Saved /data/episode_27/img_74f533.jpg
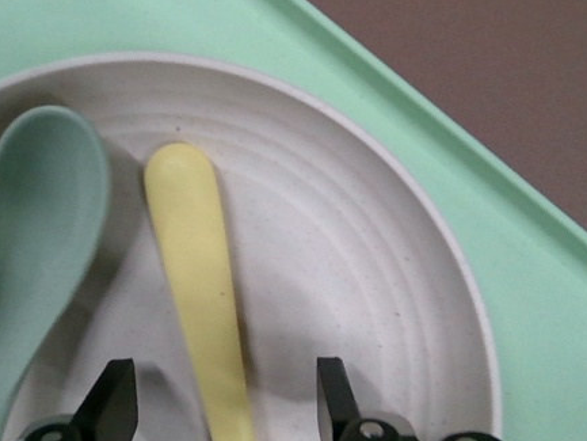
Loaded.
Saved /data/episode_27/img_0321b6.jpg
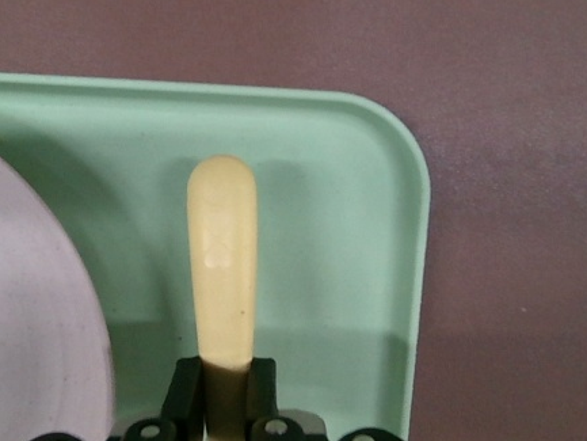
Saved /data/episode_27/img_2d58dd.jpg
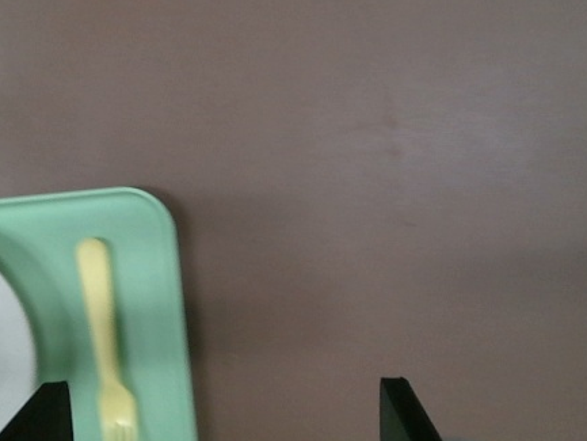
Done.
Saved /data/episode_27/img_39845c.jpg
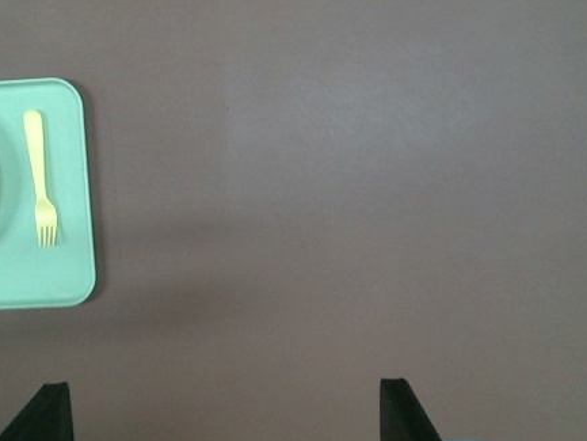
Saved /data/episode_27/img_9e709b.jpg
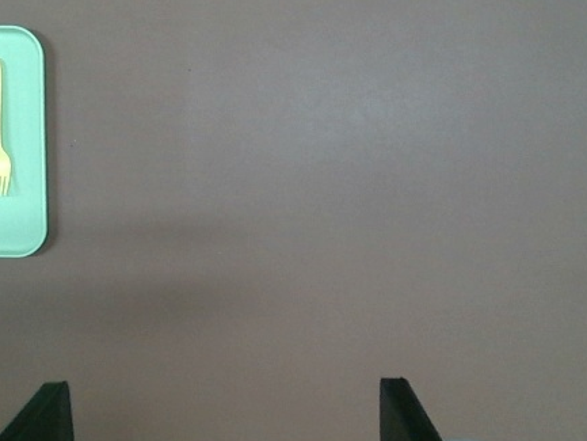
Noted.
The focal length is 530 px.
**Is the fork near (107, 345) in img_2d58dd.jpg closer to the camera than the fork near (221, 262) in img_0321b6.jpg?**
Nope

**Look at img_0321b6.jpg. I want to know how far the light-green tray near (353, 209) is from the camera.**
7.5 inches

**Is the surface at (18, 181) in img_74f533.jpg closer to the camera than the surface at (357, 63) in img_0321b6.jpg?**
Yep

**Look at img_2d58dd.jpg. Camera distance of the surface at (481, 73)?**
14.4 inches

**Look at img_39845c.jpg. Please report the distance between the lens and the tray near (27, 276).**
23.8 inches

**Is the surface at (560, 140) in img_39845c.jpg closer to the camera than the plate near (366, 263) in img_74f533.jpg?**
Nope

